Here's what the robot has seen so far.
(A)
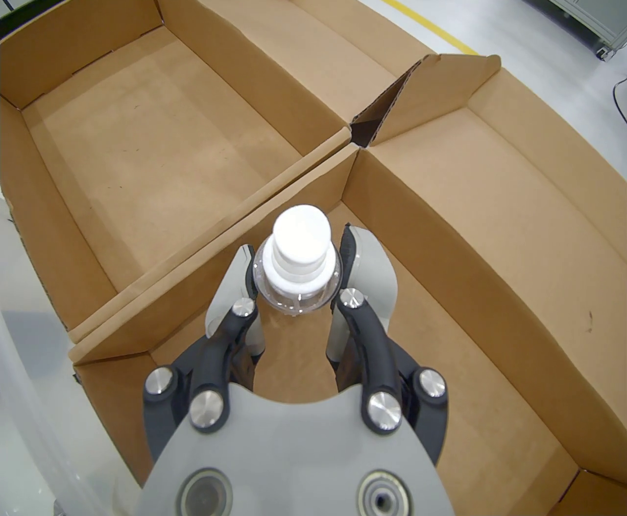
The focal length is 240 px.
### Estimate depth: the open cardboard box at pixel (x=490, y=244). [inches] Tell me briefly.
That's 5.6 inches.

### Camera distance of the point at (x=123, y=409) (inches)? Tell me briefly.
About 4.9 inches.

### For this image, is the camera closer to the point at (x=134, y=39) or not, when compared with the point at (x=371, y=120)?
Nope.

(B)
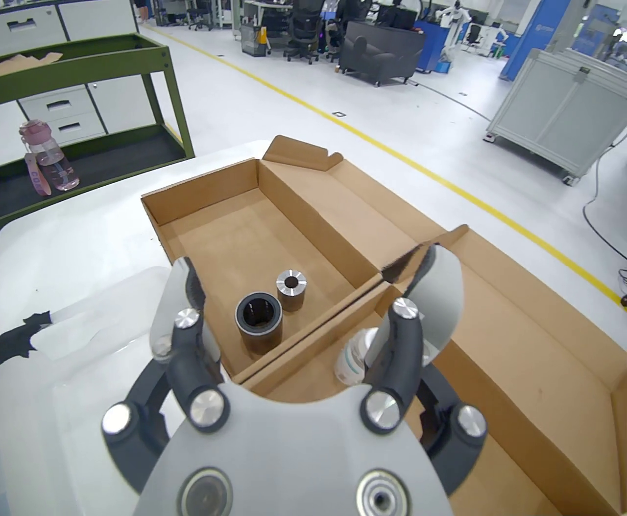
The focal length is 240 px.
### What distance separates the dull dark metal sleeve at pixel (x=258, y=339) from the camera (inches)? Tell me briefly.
10.0 inches, roughly.

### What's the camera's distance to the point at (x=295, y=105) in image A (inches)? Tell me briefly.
Depth: 7.3 inches.

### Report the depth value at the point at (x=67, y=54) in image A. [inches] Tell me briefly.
Its depth is about 9.2 inches.

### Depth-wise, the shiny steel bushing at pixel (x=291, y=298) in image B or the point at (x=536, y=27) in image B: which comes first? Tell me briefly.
The shiny steel bushing at pixel (x=291, y=298) in image B, by the look of it.

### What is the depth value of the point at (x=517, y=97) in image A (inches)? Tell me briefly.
9.4 inches or so.

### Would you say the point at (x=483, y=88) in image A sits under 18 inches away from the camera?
Yep.

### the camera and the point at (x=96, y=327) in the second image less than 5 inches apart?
Nope.

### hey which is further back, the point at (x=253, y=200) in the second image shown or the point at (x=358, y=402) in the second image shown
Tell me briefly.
Farther: the point at (x=253, y=200) in the second image shown

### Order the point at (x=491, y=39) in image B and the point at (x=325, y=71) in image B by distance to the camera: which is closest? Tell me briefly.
That would be the point at (x=325, y=71) in image B.

